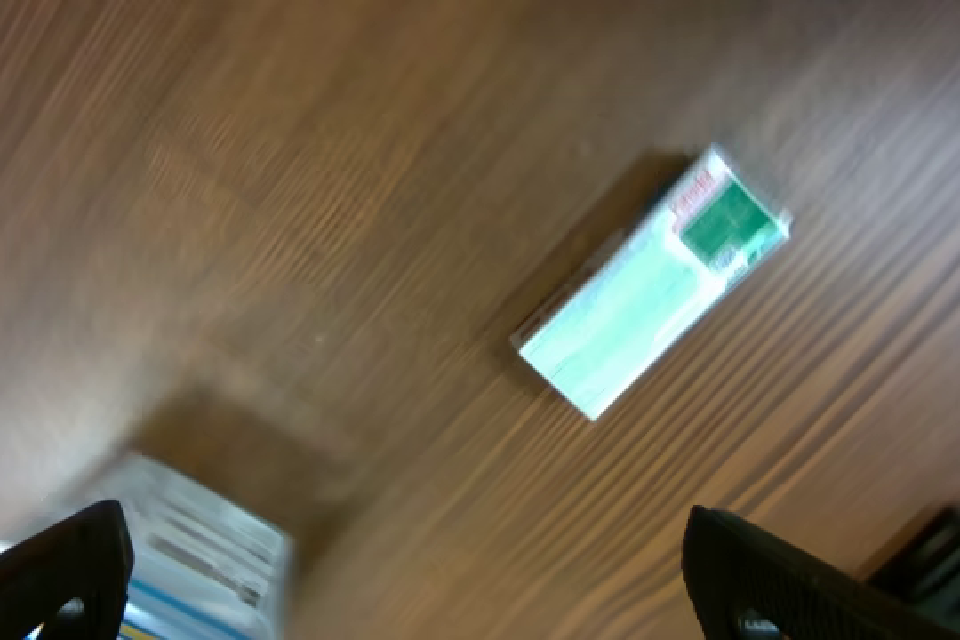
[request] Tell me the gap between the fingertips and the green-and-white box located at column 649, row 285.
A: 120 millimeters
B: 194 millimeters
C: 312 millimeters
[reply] B
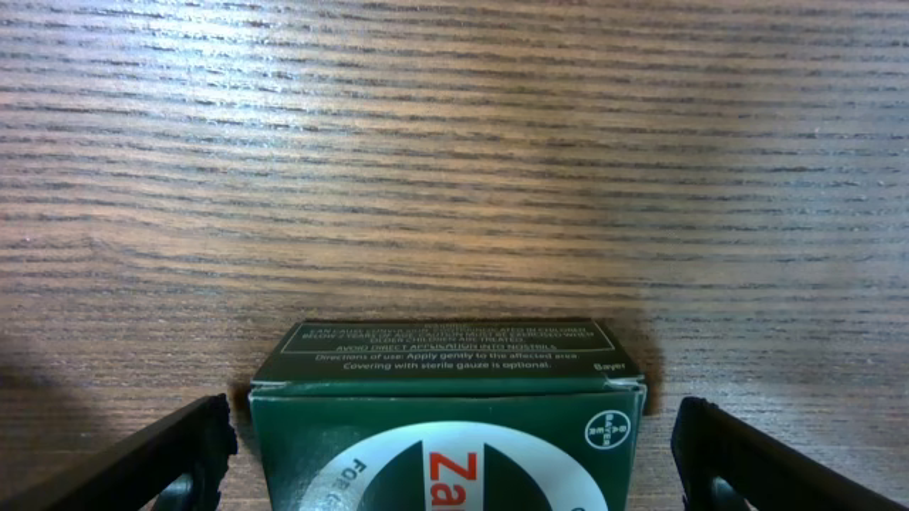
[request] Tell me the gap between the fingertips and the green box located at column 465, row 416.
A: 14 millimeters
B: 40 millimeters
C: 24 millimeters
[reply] C
